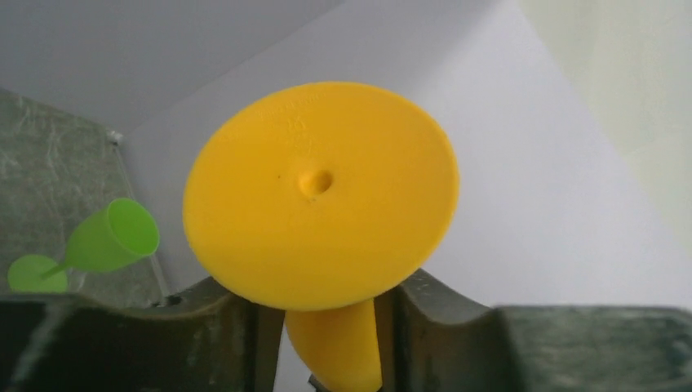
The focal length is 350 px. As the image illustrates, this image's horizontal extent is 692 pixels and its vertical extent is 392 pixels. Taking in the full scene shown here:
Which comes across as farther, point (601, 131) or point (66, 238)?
point (601, 131)

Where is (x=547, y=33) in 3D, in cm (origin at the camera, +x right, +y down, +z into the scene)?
(40.0, -32.6, 68.8)

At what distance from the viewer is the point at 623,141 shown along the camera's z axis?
2.138ft

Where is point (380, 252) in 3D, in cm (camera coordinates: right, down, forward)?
(0.8, 1.2, 7.8)

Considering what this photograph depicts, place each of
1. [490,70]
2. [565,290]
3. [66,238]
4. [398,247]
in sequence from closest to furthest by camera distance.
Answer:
[398,247], [66,238], [565,290], [490,70]

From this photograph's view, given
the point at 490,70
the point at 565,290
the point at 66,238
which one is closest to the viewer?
the point at 66,238

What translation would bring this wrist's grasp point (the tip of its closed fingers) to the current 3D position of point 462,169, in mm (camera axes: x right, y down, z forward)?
(223, -71, 503)

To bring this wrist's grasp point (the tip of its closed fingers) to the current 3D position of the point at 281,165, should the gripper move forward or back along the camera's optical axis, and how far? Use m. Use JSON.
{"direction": "back", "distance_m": 0.057}

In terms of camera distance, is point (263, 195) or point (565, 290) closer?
point (263, 195)

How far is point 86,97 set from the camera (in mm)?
661

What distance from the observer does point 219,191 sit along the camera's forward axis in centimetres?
9.2

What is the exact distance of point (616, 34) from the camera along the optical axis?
67.6 centimetres

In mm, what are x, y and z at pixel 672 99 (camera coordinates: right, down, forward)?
(613, -185, 652)

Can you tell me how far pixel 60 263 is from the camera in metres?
0.514

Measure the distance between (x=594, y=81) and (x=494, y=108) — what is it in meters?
0.211

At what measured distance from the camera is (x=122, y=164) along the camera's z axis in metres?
0.749

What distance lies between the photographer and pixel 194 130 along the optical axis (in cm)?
77.3

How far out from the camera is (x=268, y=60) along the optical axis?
2.483 feet

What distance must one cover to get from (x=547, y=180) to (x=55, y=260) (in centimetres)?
80.4

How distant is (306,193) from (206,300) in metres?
0.034

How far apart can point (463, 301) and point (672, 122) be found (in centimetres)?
82.9

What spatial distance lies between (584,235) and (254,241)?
26.67 inches

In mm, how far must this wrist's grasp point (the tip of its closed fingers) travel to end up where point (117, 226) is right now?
426

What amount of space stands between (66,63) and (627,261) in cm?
99.8

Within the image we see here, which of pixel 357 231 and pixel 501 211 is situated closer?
pixel 357 231

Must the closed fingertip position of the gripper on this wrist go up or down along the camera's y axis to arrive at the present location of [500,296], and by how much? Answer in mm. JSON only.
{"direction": "down", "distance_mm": 154}

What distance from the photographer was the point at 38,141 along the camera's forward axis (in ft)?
1.915
